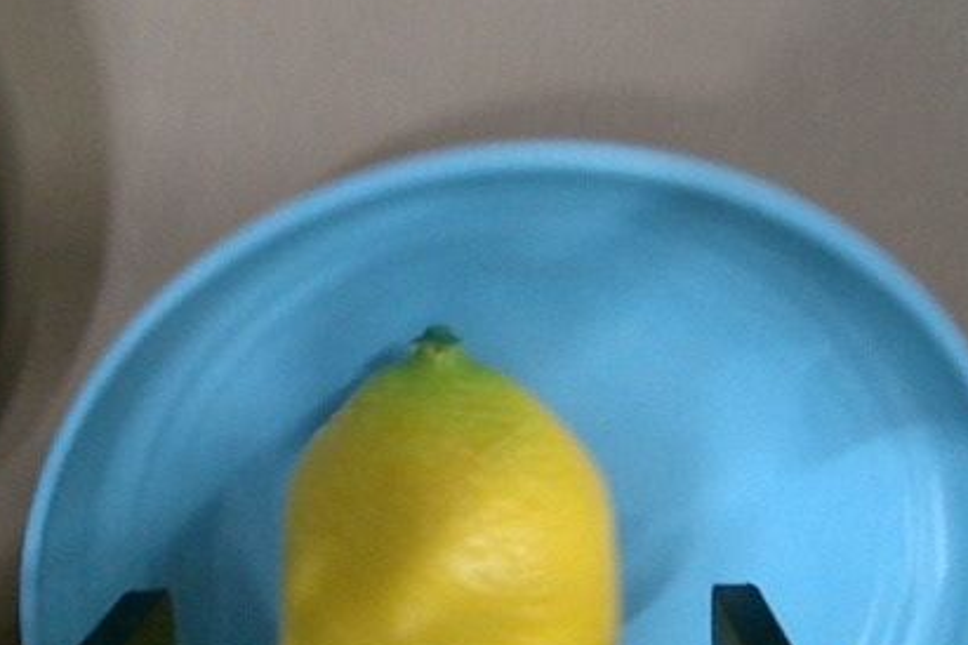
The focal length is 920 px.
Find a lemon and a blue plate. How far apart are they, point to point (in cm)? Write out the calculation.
Lemon: at (451, 617), depth ≈ 14.0 cm
Blue plate: at (792, 422), depth ≈ 18.0 cm
Offset across the image ≈ 6.9 cm
Depth offset = 18.0 - 14.0 = 4.0 cm
Total distance = √(offset across the image² + depth offset²) = √(6.9² + 4.0²) = 8.0 cm
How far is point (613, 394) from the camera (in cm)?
17.8
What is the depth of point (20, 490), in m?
0.191
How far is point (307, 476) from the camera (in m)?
0.159
